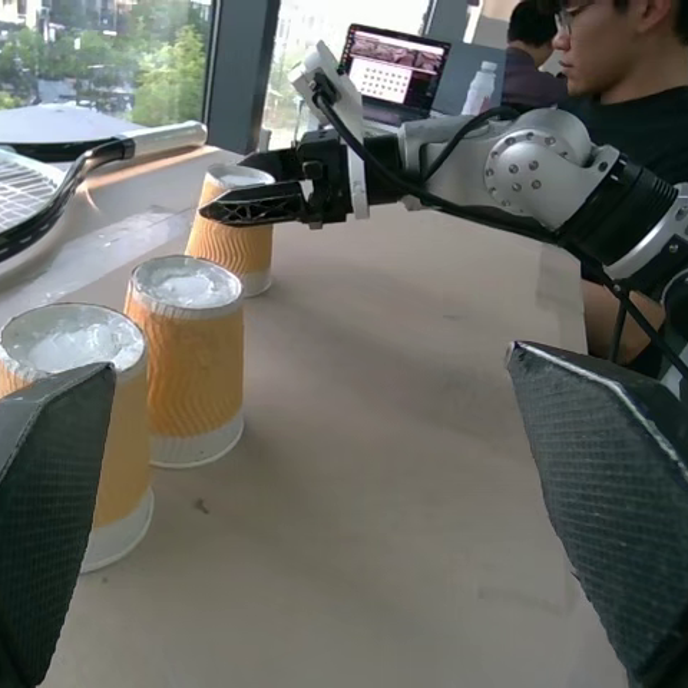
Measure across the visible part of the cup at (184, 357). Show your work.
Physical size ~ 10.2 cm
Opposite edges: (184, 255), (184, 466)
Size in pixels = 466 - 255 = 211 px
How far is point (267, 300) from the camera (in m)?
0.43
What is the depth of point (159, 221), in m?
0.53
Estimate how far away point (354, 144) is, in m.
0.34
